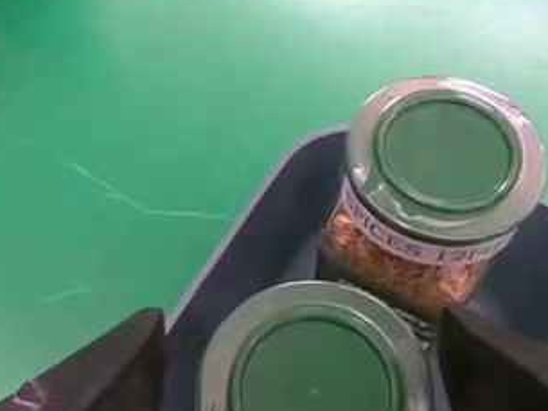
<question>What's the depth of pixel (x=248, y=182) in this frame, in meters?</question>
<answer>0.265 m</answer>
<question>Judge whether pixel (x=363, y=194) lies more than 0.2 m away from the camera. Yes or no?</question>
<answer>no</answer>
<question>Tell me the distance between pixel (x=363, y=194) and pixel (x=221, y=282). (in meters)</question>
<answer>0.065 m</answer>
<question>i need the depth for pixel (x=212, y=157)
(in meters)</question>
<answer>0.273 m</answer>
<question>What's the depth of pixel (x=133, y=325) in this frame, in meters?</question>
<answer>0.094 m</answer>
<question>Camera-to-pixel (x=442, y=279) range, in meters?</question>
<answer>0.137 m</answer>
